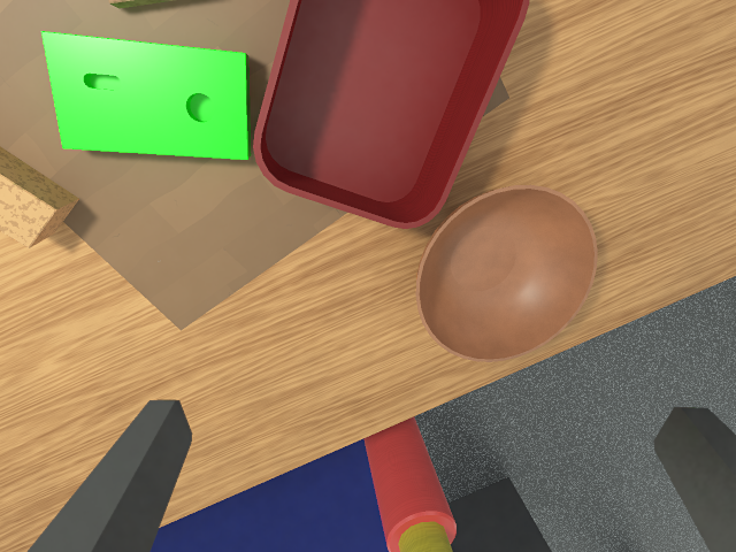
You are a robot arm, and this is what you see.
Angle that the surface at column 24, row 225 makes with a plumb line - 90 deg
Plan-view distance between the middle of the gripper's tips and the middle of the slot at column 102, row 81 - 0.163 metres
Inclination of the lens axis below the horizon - 65 deg
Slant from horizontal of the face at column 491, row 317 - 46 deg
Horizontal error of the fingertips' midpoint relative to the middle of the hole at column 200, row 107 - 0.104 metres
